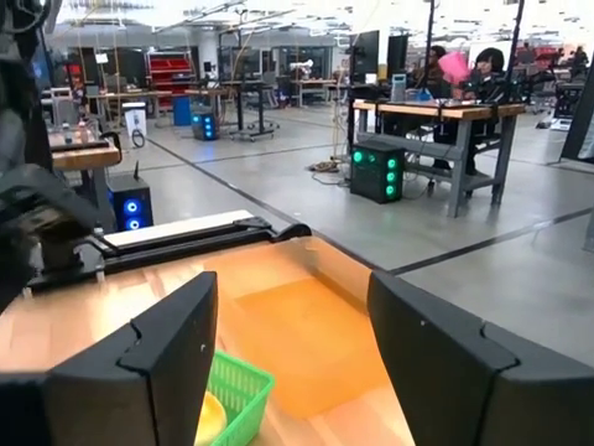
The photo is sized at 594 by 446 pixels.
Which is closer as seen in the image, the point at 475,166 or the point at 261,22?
the point at 475,166

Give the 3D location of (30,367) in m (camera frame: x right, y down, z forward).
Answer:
(-0.301, 0.163, 0.427)

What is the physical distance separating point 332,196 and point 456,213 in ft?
3.423

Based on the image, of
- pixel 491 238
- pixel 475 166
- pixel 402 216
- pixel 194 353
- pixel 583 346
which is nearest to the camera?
pixel 194 353

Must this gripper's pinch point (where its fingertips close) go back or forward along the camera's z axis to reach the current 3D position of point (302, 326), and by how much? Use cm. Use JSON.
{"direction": "forward", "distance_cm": 40.1}

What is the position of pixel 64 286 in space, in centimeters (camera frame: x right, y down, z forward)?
(-36.0, 9.9, 59.1)

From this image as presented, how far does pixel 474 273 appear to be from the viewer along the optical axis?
2.392 meters

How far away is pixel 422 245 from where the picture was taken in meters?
2.733

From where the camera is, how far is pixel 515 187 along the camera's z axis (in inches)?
154.23

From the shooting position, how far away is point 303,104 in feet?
20.290

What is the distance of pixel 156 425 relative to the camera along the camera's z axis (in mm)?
60

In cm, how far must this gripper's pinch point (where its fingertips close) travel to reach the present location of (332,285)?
48.7

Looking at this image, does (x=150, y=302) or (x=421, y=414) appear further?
(x=150, y=302)

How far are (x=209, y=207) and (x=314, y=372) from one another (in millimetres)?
3000

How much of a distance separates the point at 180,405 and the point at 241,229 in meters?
0.718

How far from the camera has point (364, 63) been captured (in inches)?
147.60

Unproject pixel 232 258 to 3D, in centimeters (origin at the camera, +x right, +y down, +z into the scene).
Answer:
(-9.7, 5.2, 58.8)

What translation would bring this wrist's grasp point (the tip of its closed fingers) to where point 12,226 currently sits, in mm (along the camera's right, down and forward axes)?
(-160, -16, 101)

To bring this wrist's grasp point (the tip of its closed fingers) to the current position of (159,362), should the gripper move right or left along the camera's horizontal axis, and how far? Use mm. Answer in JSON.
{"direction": "left", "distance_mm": 22}

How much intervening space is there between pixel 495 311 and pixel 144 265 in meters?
1.863

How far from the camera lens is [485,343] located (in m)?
0.068

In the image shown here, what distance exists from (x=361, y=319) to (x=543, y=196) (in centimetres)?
378.1

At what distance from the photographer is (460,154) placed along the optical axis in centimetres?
314.4

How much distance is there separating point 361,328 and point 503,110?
304.0 cm

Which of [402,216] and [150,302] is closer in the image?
[150,302]

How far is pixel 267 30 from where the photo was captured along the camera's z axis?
5510mm

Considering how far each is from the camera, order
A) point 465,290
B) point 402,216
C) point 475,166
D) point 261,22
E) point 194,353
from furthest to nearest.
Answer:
point 261,22 → point 475,166 → point 402,216 → point 465,290 → point 194,353
